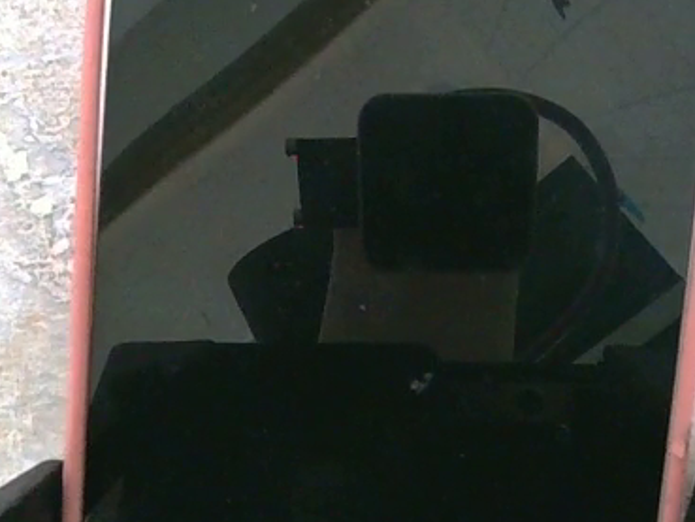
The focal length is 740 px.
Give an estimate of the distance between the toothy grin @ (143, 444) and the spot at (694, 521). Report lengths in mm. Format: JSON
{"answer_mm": null}
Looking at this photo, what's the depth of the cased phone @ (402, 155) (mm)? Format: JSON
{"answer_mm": 86}
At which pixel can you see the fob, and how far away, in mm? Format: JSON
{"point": null, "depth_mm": null}
